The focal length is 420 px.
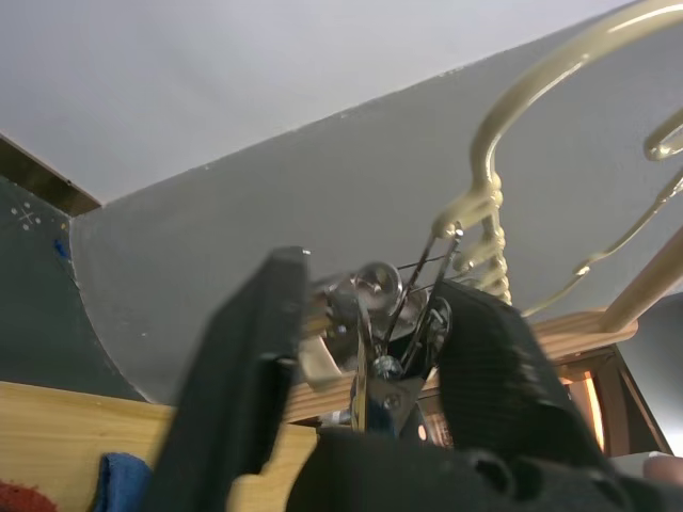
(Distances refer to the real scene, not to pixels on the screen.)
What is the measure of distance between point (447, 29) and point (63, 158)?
0.780 meters

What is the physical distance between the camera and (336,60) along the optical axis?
74.8 centimetres

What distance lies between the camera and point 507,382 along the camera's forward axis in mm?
69

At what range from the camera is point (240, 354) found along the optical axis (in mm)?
67

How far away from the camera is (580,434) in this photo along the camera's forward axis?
2.49 inches

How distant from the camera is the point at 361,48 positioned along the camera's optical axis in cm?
74.0

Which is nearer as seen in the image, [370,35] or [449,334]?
[449,334]

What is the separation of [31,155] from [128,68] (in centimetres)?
30.2

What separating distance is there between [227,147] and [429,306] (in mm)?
844

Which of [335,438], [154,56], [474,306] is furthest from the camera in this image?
[154,56]

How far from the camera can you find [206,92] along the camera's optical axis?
2.455 ft

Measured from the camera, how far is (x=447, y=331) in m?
0.090

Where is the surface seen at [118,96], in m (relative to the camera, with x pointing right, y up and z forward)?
(-0.390, 0.281, 0.717)

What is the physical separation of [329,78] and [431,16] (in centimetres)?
20.8

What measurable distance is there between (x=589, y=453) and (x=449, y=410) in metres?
0.023

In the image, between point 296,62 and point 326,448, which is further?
point 296,62

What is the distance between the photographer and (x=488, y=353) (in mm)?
75

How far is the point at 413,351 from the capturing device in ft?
0.320

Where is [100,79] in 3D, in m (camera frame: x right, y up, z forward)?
(-0.403, 0.297, 0.683)

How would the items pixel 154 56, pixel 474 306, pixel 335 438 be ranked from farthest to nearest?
pixel 154 56, pixel 474 306, pixel 335 438

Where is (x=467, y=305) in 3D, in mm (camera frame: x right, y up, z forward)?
(27, -10, 88)

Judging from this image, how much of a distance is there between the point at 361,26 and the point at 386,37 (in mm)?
54

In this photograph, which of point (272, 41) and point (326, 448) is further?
point (272, 41)
